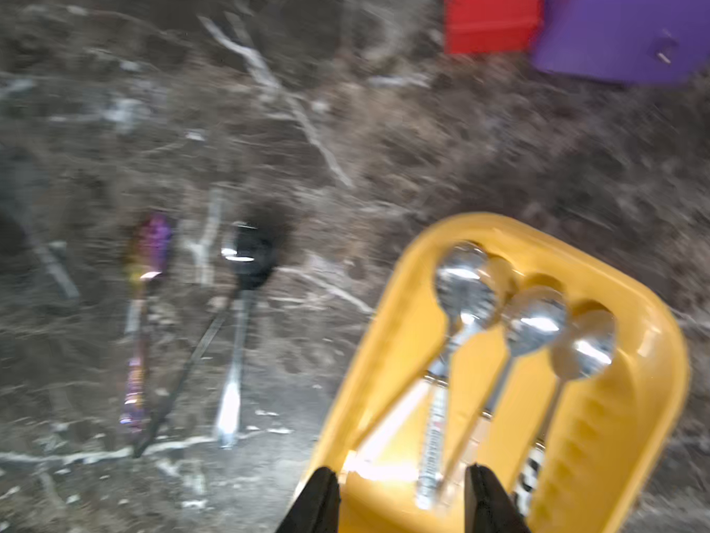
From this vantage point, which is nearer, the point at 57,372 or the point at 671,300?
the point at 671,300

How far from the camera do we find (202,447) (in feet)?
0.968

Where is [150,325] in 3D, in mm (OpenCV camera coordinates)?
(-161, 45, 304)

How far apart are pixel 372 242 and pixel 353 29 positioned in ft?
0.483

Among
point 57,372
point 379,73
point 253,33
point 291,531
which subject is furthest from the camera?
point 57,372

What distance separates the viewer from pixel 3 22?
0.329 meters

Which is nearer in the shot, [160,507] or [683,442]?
[683,442]

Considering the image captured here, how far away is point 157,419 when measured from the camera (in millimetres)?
303

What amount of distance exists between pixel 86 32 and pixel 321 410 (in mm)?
335

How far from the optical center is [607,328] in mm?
207

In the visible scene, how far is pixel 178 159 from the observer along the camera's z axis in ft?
0.978

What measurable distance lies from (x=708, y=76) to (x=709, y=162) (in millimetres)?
54

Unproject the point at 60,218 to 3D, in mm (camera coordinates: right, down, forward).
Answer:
(-236, -36, 320)

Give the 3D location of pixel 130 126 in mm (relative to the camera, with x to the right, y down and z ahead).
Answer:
(-175, -103, 307)

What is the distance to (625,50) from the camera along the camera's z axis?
8.00 inches

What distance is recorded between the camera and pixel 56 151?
1.051 ft

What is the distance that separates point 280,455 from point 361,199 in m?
0.196

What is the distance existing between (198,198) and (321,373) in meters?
0.160

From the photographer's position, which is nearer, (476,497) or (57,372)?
(476,497)

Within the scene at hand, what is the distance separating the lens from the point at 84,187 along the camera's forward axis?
0.315 meters

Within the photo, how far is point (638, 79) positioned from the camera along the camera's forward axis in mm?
222

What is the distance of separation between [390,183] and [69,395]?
1.013 ft

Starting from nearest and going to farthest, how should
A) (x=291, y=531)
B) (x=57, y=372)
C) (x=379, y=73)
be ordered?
(x=291, y=531), (x=379, y=73), (x=57, y=372)
